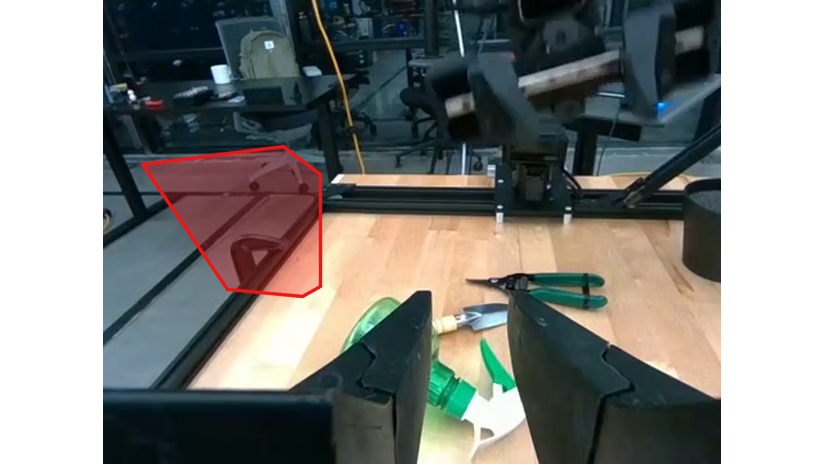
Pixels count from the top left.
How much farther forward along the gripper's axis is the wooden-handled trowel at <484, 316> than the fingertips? 31.9 centimeters.
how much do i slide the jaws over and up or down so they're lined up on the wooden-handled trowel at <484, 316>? Right: 5.1 centimeters, down: 19.2 centimeters.
